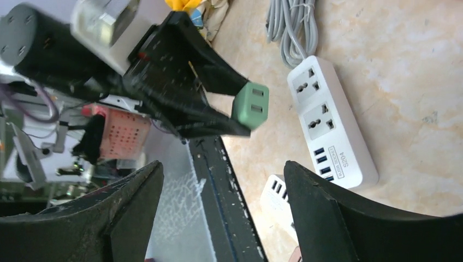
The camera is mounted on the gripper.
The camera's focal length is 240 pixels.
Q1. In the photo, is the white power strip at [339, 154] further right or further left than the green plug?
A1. right

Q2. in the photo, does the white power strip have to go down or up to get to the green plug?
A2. up

